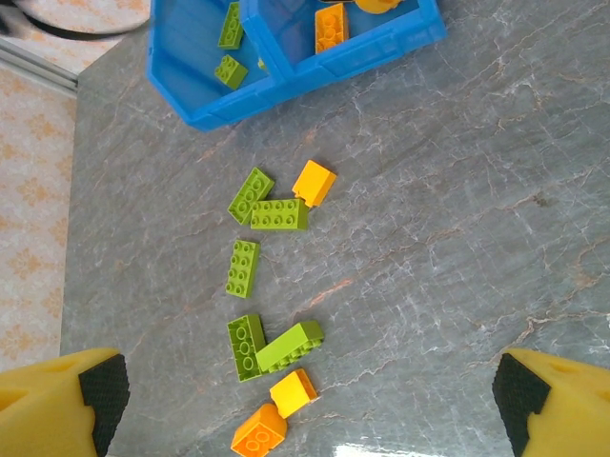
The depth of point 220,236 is nineteen inches.
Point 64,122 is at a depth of thirty-two inches.
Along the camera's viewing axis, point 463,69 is thirteen inches out.
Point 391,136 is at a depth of fourteen inches.
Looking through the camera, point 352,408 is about thirteen inches away.
